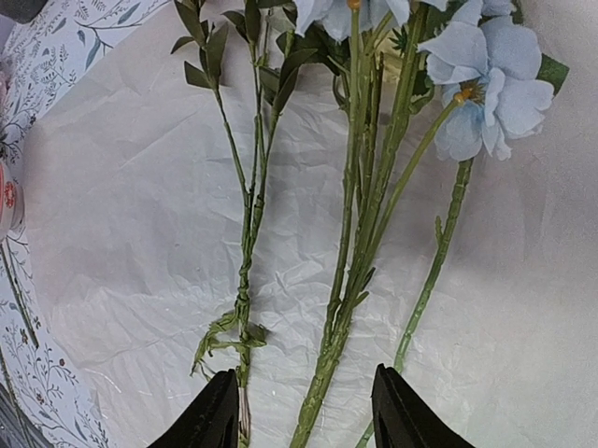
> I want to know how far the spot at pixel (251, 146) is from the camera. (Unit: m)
Maybe 0.194 meters.
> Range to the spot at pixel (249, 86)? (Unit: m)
Somewhere near 0.196 meters.
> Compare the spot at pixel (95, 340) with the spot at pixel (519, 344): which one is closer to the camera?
Should be the spot at pixel (519, 344).
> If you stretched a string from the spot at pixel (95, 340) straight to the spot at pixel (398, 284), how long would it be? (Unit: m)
Roughly 0.235 meters.
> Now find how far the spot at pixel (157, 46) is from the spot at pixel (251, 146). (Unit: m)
0.135 meters
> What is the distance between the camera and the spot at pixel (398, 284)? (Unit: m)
Depth: 0.170 meters.
